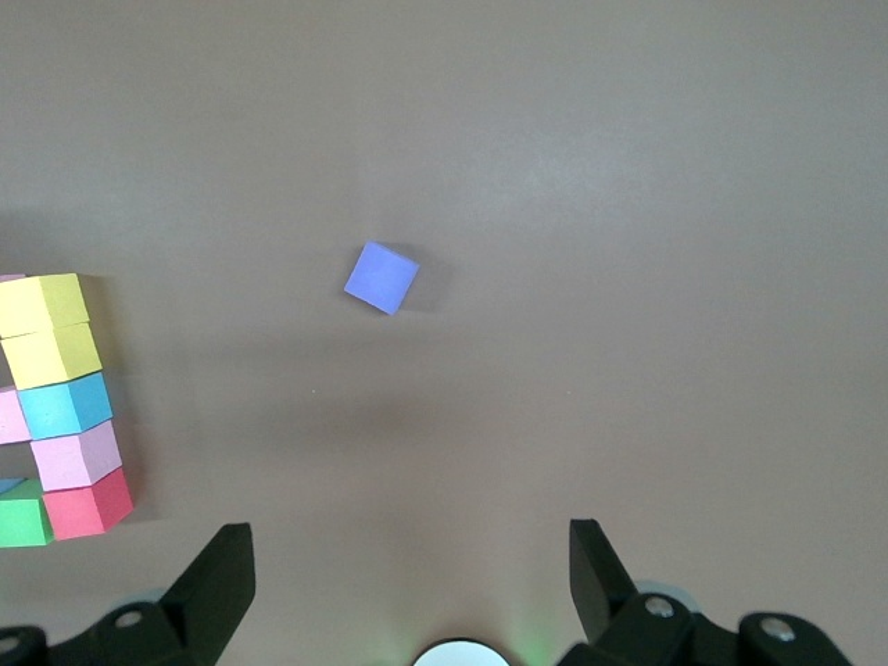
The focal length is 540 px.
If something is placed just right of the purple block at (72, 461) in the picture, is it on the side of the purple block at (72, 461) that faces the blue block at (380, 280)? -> yes
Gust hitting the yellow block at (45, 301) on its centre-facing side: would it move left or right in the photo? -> left
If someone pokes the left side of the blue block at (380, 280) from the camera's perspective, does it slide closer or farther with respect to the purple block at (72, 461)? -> farther
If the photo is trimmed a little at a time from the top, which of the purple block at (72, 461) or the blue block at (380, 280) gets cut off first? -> the blue block
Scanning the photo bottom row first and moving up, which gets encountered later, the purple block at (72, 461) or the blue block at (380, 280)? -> the blue block
